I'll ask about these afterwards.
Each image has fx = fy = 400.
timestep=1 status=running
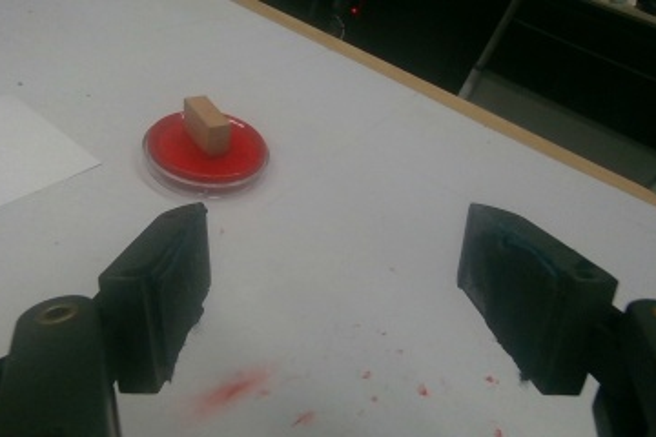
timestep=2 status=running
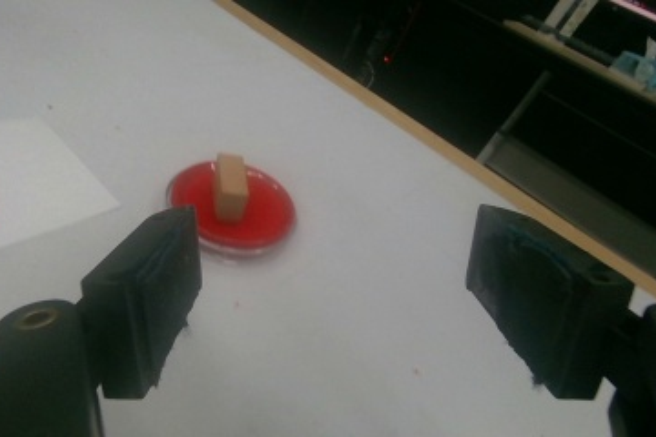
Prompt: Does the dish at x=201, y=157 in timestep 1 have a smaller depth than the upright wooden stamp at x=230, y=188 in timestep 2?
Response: no

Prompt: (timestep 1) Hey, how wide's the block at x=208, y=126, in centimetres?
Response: approximately 2.4 cm

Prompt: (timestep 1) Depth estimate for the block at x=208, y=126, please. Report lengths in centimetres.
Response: approximately 23.1 cm

